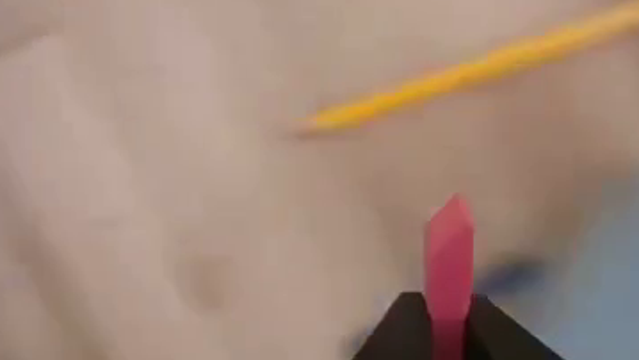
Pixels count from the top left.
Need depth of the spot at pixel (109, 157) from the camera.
about 0.245 meters
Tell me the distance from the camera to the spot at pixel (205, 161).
about 0.241 meters
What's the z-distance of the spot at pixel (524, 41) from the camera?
about 0.225 meters
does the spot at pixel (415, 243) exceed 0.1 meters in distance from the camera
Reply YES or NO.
YES
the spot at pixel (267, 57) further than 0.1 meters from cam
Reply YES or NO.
YES
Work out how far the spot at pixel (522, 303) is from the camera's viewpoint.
about 0.231 meters
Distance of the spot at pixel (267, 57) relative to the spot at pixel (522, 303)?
about 0.145 meters
